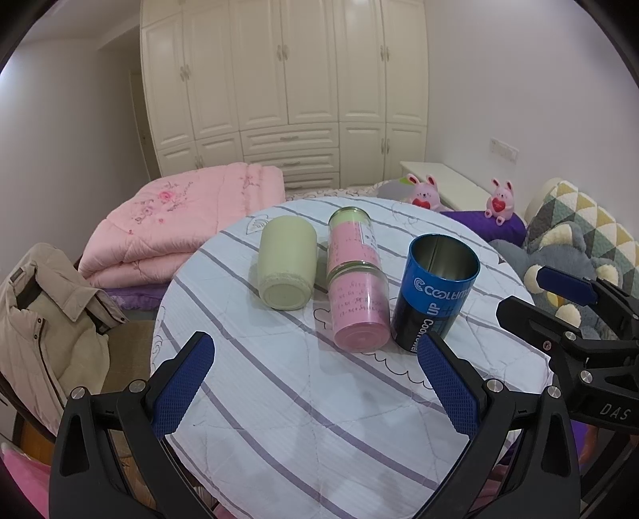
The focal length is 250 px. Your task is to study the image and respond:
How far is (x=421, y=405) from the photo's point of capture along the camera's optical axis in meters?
0.185

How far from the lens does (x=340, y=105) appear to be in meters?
1.651

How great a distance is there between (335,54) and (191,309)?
6.569 feet

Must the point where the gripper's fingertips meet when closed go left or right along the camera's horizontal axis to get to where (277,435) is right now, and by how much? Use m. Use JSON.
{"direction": "left", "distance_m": 0.031}

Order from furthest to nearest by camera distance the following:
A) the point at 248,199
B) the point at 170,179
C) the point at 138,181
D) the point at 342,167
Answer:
the point at 138,181, the point at 342,167, the point at 170,179, the point at 248,199

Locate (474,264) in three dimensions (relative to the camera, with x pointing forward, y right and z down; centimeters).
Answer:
(18.1, 13.9, 0.1)

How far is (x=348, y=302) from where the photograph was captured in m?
0.229

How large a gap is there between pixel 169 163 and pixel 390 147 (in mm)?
1949

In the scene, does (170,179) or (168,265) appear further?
(170,179)

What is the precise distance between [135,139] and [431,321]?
3926 mm

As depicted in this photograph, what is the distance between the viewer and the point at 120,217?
2.798 feet

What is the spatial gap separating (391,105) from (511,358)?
6.769 feet

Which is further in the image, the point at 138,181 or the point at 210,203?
the point at 138,181

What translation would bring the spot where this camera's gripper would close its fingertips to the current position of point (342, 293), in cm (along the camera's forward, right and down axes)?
(11.0, 2.8, -0.5)

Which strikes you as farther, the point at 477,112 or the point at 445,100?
the point at 445,100

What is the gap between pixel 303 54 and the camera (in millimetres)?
1366

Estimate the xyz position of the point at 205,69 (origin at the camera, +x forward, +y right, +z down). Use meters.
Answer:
(1.336, -0.849, -1.513)

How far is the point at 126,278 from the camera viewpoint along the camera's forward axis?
79.9 cm

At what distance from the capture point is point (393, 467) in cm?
14.0

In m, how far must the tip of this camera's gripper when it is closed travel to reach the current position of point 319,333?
0.139

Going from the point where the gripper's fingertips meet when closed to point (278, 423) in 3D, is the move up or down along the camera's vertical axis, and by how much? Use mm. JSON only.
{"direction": "down", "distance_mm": 106}

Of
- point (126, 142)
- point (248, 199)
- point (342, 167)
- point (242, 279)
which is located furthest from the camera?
point (126, 142)

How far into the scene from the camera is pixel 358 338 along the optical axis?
221mm

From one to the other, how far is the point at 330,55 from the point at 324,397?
2078 mm

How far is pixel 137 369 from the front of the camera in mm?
510

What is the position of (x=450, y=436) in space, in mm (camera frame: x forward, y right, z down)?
(153, 121, 154)

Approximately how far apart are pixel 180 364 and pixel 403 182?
58.90 inches
